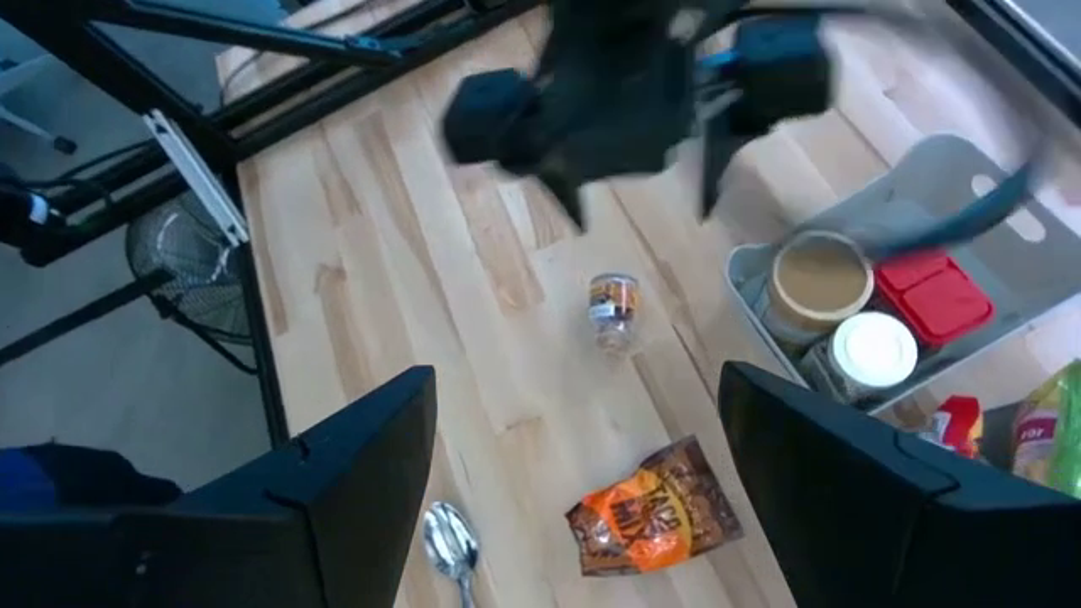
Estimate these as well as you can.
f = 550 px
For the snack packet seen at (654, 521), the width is 6.6 centimeters.
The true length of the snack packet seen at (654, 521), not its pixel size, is 11.8 centimeters.
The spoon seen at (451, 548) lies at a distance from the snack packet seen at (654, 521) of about 16.1 centimeters.
